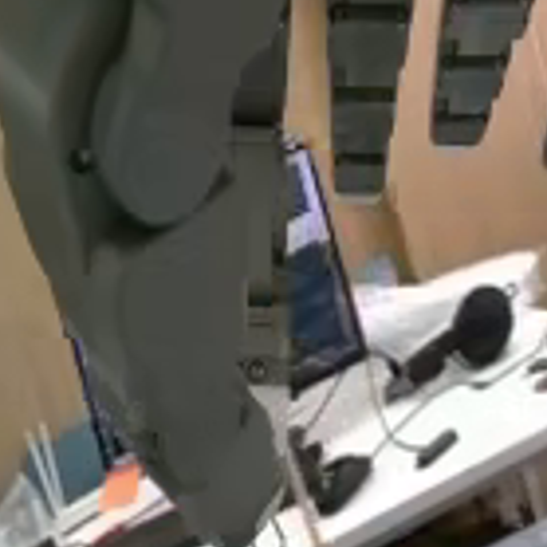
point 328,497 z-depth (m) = 0.69
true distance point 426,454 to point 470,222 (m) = 2.04
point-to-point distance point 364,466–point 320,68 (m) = 2.29
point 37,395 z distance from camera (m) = 2.98
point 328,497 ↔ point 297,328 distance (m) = 0.34
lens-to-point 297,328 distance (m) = 1.00
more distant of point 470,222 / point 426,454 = point 470,222
